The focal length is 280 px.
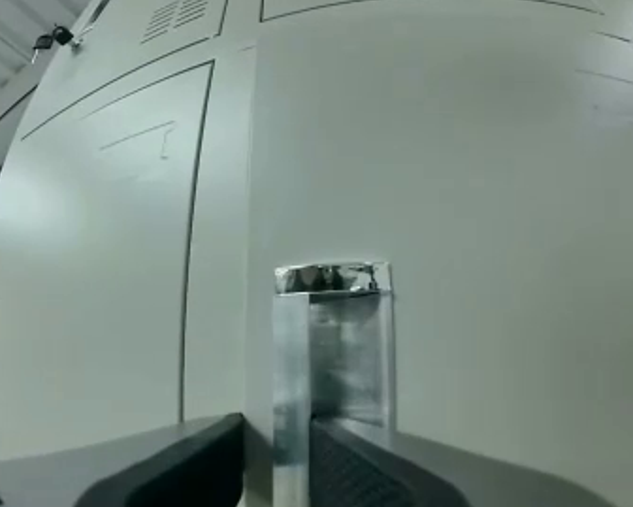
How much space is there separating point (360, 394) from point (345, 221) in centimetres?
6.6

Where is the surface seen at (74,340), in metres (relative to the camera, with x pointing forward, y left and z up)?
(0.123, 0.137, -0.048)

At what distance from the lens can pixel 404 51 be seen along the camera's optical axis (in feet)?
0.450

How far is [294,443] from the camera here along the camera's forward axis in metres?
0.100

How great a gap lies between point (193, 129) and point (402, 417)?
0.567ft

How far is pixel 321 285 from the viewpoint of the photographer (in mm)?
106

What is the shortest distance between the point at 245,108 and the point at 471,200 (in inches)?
4.70

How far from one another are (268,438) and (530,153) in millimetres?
166

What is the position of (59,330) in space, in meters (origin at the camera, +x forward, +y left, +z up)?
(0.127, 0.155, -0.045)

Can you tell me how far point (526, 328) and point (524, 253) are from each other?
28 mm

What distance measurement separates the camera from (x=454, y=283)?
3.97 inches

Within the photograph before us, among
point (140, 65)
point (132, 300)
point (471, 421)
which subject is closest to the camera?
point (471, 421)

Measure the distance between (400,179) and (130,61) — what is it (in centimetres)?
24.6

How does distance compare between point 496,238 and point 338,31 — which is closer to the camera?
point 496,238

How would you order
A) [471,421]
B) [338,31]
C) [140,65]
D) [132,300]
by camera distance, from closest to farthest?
[471,421]
[132,300]
[338,31]
[140,65]

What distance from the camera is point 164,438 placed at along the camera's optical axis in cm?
6.8

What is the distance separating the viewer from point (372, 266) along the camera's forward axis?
4.19 inches

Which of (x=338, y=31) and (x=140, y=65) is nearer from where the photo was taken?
(x=338, y=31)

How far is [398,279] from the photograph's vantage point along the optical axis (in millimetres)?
105

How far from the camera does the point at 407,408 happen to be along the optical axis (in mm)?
91

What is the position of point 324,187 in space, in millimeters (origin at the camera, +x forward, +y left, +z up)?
(121, -4, 28)

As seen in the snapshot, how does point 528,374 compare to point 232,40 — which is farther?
point 232,40

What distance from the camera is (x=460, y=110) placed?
12.1 cm
